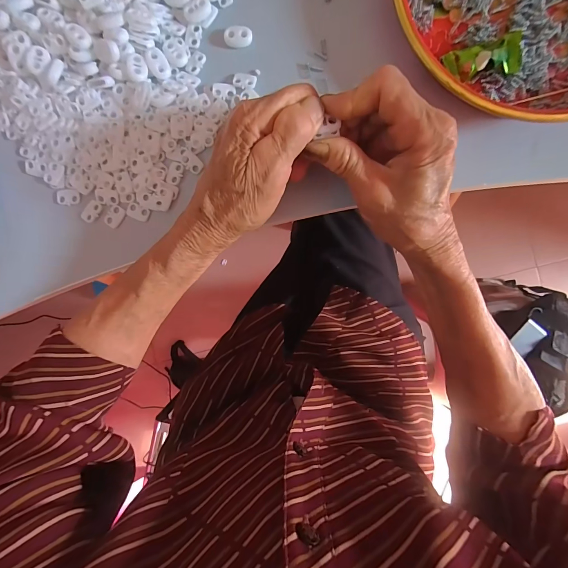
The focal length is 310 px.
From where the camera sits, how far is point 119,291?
0.717ft

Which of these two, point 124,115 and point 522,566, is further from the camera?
point 124,115

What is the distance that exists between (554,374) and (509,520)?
478 millimetres

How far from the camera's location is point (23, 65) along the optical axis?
23.6 cm

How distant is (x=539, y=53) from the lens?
0.226 metres

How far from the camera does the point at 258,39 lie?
24.5cm

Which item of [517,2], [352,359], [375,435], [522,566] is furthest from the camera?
[352,359]

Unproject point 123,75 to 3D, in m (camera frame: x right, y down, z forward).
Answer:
(-0.123, -0.159, 0.235)

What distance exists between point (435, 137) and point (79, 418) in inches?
11.76

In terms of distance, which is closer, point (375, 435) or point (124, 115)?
point (124, 115)

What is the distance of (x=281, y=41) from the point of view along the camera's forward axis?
0.806 feet

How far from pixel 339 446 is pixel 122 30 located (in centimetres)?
38.6

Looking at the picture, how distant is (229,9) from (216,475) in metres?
0.368

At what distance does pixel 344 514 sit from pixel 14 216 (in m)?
0.338

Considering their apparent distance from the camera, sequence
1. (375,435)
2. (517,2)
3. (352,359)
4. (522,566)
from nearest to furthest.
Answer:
(522,566) → (517,2) → (375,435) → (352,359)

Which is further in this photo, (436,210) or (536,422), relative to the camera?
(536,422)

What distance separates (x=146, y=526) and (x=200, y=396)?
15.7cm

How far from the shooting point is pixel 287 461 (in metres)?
0.238

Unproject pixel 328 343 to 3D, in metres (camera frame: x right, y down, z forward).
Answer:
(0.053, 0.070, 0.367)

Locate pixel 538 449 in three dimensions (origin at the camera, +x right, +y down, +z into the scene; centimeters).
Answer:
(20.4, 13.2, 24.6)

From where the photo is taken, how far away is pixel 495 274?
3.125 feet

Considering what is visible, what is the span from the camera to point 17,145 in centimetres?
25.1

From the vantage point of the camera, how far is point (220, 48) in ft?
0.809
